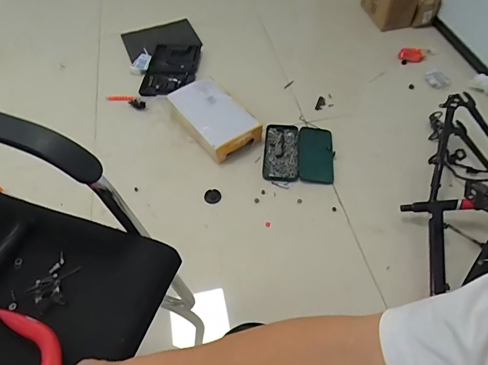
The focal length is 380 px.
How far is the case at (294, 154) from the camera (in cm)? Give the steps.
Opposite edges: (263, 153), (335, 153)
Physical size ~ 25.7 cm
Size in pixels = 335 - 263 = 72 px
Distance from the camera = focal length * physical size / size in pixels = 380 * 25.7 / 72 = 135.6 cm
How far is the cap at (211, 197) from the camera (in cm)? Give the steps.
Opposite edges: (203, 196), (221, 196)
Physical size ~ 5.9 cm
Size in pixels = 221 - 203 = 18 px
Distance from the camera = focal length * physical size / size in pixels = 380 * 5.9 / 18 = 124.6 cm
